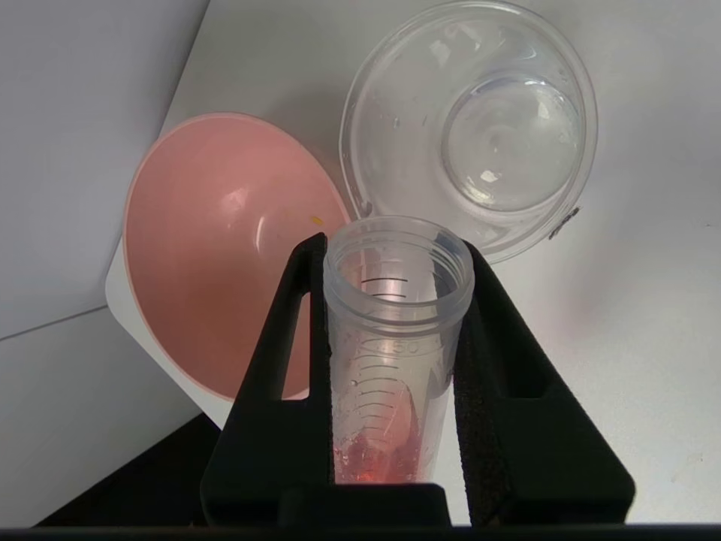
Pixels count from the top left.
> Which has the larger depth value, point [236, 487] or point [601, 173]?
point [601, 173]
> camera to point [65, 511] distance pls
68 cm
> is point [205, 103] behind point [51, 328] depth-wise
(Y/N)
N
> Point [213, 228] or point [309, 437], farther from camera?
point [213, 228]
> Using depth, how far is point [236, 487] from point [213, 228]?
25 cm
